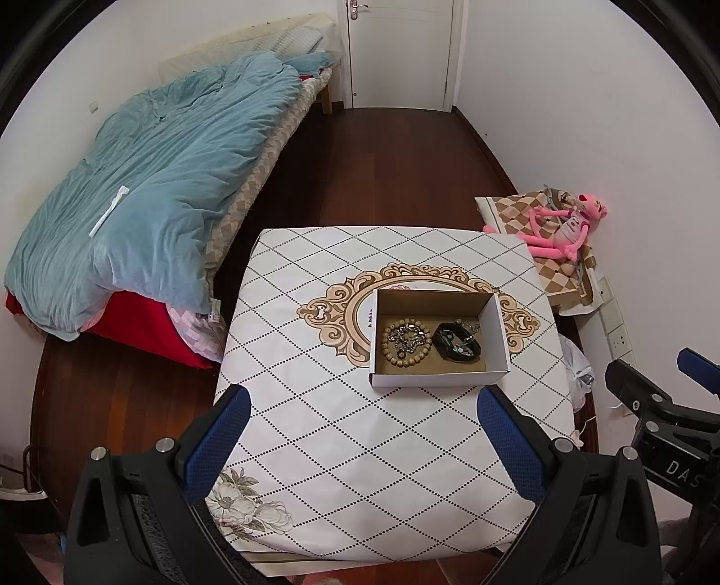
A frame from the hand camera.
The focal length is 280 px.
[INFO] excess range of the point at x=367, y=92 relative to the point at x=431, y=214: 60 cm
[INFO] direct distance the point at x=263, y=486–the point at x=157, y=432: 76 cm
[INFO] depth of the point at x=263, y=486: 30 cm
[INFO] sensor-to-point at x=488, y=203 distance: 89 cm
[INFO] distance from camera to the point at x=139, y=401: 77 cm
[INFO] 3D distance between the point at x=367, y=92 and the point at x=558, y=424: 248 cm
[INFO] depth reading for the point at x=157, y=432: 72 cm
